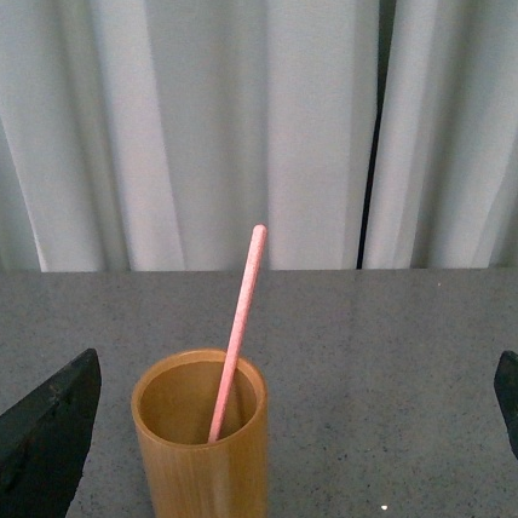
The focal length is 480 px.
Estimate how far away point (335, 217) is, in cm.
62.6
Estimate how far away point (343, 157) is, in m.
0.579
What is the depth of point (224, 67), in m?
0.549
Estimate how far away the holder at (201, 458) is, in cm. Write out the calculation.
True span ≈ 7.6 cm
Opposite edges: (139, 444), (266, 444)
Span in pixels = 266 − 139 = 127 px
Depth = focal length × true span ÷ span in pixels = 480 × 7.6 ÷ 127 = 28.7 cm
